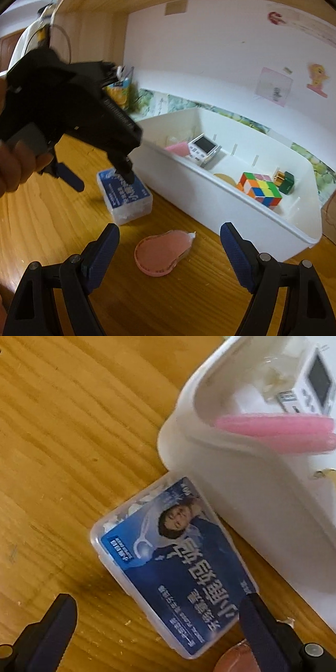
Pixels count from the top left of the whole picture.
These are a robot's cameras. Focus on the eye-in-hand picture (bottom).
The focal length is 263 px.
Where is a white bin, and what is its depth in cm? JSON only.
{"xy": [244, 482], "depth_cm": 10.6}
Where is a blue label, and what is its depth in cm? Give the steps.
Position in the image: (171, 564)
Opposite edges: (144, 599), (226, 536)
Span in the image = √((226 - 144)² + (599 - 536)²) = 103 px
Actual span ≈ 5.3 cm
Depth = focal length · actual span / span in the image = 263 · 5.3 / 103 = 13.5 cm
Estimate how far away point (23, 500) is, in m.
0.133
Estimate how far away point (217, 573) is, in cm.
13.2
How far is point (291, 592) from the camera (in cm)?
19.8
